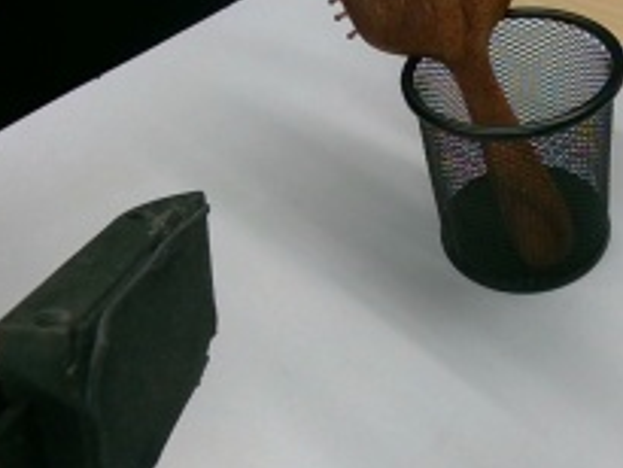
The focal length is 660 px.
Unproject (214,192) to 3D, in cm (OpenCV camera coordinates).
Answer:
(-5.6, -2.5, 40.7)

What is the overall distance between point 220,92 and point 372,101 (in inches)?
4.67

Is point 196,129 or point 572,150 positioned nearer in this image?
point 572,150

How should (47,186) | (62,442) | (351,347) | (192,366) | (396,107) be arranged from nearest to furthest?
(62,442) → (192,366) → (351,347) → (396,107) → (47,186)

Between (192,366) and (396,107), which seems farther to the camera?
(396,107)

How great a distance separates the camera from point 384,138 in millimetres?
399

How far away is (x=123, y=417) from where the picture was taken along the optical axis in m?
0.075

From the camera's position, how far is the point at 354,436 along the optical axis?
0.275 meters

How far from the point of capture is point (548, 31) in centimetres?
27.8

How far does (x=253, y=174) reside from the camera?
409 mm

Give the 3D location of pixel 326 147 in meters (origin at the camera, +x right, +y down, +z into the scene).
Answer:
(0.010, -0.054, 0.409)

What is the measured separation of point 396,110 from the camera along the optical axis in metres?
0.415

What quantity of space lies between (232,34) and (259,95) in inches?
3.89

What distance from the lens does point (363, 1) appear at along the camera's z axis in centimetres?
26.0

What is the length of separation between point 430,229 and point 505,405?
0.105m

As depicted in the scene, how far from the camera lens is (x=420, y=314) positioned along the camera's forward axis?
0.305 metres

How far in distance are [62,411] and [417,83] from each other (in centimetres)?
23.3

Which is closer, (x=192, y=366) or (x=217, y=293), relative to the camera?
(x=192, y=366)

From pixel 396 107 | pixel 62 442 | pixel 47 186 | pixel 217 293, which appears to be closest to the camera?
pixel 62 442

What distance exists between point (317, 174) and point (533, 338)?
0.548ft

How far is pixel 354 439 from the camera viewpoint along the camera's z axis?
0.897 feet

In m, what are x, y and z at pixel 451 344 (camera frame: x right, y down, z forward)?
(0.062, 0.049, 0.289)

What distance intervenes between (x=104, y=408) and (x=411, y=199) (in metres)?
0.298
